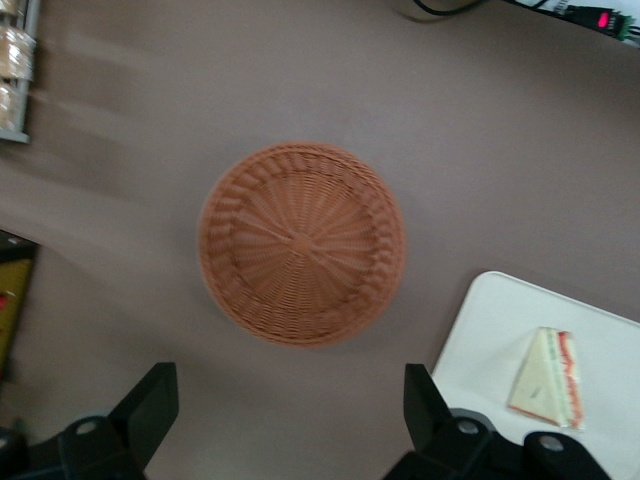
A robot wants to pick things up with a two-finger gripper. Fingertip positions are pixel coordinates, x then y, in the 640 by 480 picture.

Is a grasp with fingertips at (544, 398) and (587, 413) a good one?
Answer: Yes

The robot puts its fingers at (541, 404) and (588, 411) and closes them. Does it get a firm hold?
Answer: Yes

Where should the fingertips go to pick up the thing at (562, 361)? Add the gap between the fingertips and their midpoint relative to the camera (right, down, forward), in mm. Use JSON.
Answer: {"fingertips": [[536, 407], [585, 423]], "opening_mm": 71, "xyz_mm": [335, 239, 542]}

